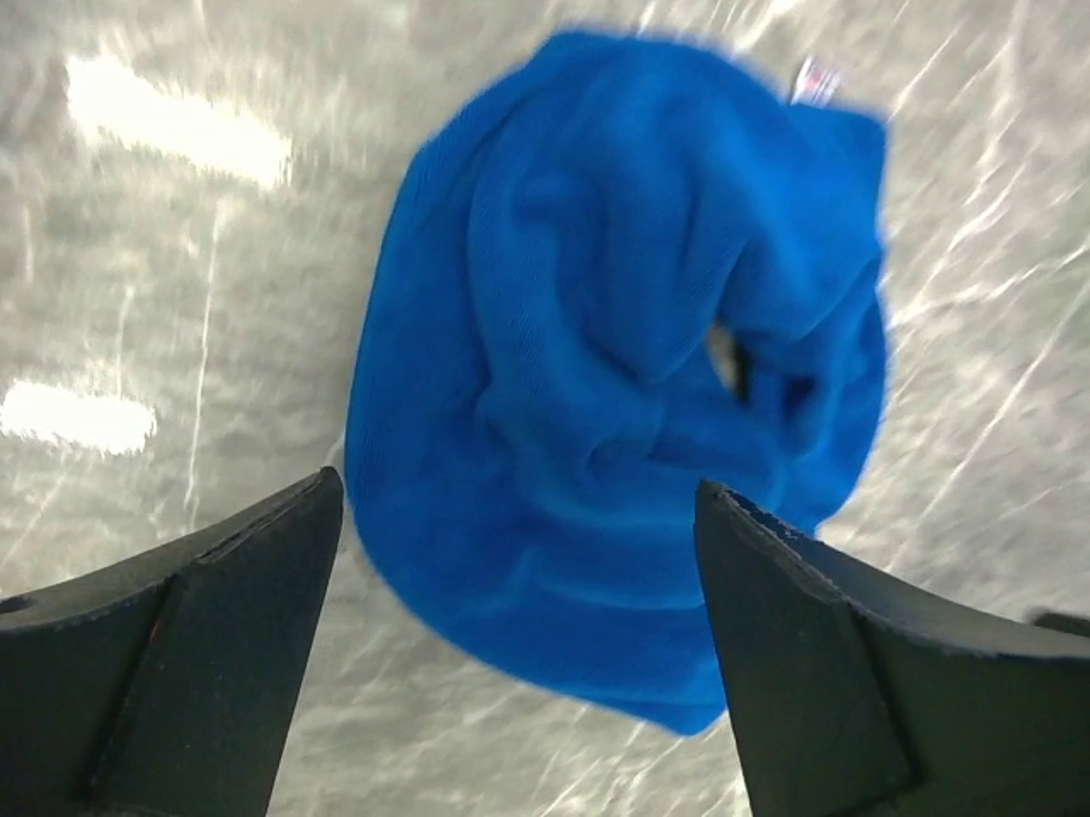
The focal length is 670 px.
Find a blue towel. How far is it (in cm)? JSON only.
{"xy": [625, 196], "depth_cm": 22.1}
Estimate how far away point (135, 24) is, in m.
0.185
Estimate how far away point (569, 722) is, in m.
0.304
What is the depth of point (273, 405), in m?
0.223
